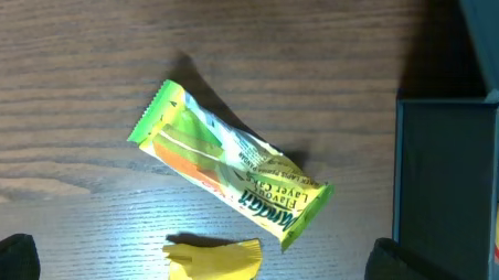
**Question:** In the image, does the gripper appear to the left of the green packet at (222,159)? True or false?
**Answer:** True.

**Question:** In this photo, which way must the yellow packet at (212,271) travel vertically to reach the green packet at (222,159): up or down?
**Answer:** up

